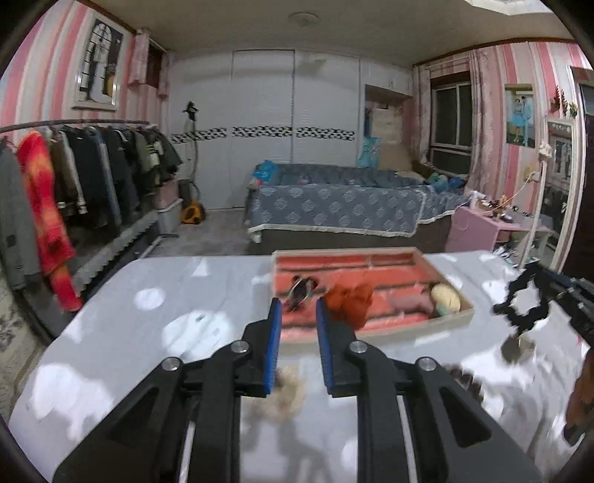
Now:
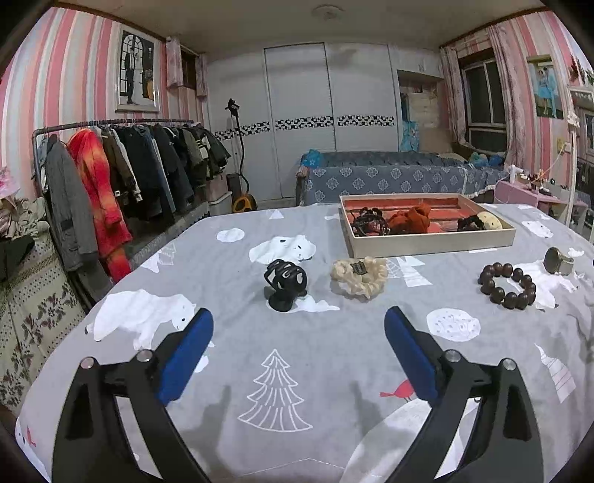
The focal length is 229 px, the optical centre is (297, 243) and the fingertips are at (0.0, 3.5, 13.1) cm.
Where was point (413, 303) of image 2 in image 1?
[332, 429]
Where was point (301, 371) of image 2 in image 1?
out of view
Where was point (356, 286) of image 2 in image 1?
[269, 411]
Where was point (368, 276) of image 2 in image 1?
[284, 395]
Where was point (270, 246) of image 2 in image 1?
[186, 324]
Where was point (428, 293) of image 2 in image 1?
[352, 414]
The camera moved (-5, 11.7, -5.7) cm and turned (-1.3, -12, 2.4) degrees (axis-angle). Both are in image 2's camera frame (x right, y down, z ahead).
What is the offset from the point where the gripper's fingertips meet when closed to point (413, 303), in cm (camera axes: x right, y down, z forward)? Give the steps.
Match in image 1: (332, 429)
Lens distortion: too large to triangulate
Depth by eye ≈ 22.5 cm
Right of the camera ≈ 13.0 cm
Down from the camera ≈ 6.6 cm
Offset = (right, down, depth) - fingertips = (13.0, 6.6, 22.5) - (0.0, 3.5, 13.1) = (13.0, 3.1, 9.4) cm
Would the fingertips close on that exact spot? no
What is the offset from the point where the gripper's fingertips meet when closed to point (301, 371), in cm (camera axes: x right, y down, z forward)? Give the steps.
Match in image 1: out of view, so can't triangulate
Depth by eye ≈ 17.0 cm
Right of the camera ≈ 0.4 cm
Down from the camera ≈ 10.6 cm
Offset = (right, down, depth) - fingertips = (0.4, 10.6, 17.0) - (0.0, 3.5, 13.1) = (0.4, 7.1, 3.9) cm
Would the fingertips close on that exact spot? no
